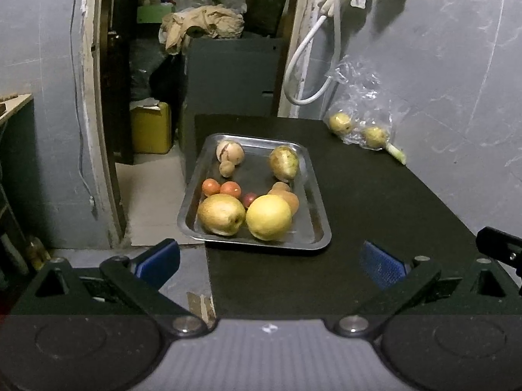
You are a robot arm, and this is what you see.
Query: Starting at the white hose @ (337,35) in the picture, which direction, right or left, leads horizontally to the pale round fruit @ (230,151)?
Result: Left
Query: Panning a tight window horizontally from the greenish mango @ (284,163) toward the dark doorway @ (199,22): is that a pan to the left or right?
Result: Left
Query: A laser rangefinder at the camera fires one pulse that strikes both the pale round fruit @ (230,151) and the big yellow citrus @ (268,216). Does the reflection off the pale round fruit @ (230,151) come back earlier?
Result: No
